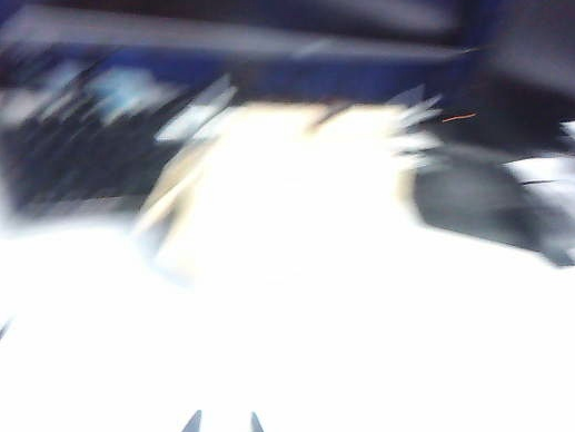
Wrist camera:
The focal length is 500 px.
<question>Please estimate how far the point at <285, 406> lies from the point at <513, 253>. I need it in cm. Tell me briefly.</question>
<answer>The point at <285, 406> and the point at <513, 253> are 38.6 cm apart.</answer>
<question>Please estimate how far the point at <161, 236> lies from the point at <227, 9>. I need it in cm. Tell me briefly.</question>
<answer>The point at <161, 236> and the point at <227, 9> are 21.7 cm apart.</answer>
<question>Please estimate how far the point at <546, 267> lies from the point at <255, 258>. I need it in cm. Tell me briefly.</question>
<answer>The point at <546, 267> and the point at <255, 258> are 38.4 cm apart.</answer>
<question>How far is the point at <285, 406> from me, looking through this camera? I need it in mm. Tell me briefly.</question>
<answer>From the lens, the point at <285, 406> is about 343 mm away.</answer>
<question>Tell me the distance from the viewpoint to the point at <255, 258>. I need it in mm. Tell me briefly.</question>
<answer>From the lens, the point at <255, 258> is about 409 mm away.</answer>
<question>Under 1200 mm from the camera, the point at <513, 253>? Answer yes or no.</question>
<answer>yes</answer>
